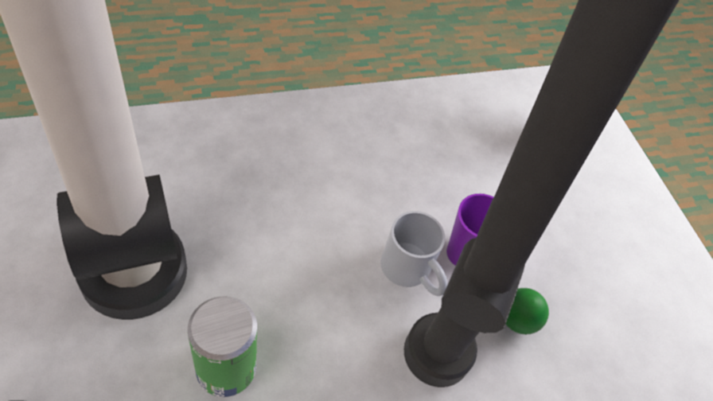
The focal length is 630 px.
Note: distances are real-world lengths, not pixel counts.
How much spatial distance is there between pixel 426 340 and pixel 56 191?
501 mm

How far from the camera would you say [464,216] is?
2.633 feet

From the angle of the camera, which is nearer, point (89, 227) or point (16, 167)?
point (89, 227)

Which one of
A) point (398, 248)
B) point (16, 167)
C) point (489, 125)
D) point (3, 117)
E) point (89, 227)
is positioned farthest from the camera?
point (3, 117)

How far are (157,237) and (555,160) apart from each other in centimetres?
40.5

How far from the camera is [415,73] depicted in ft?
6.449

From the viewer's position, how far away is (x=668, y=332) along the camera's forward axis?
2.660 feet

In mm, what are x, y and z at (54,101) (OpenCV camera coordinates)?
(-234, -77, 487)

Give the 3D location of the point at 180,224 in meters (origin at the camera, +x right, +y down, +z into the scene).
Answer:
(-0.224, 0.031, 0.799)

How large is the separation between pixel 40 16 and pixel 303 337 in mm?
448

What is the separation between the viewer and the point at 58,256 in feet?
2.466

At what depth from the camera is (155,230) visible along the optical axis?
633mm

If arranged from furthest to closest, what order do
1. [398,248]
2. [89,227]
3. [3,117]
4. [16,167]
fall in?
1. [3,117]
2. [16,167]
3. [398,248]
4. [89,227]

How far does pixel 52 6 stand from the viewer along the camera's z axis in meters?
0.426

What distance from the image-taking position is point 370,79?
6.311 ft

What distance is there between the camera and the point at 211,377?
2.077 ft

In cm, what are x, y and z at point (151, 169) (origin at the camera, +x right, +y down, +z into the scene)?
(-27.4, -4.2, 84.1)

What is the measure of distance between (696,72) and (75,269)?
7.144 ft

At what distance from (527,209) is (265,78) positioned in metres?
1.504

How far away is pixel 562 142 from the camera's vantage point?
40.0cm

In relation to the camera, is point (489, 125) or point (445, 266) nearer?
point (445, 266)

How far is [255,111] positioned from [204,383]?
416 millimetres
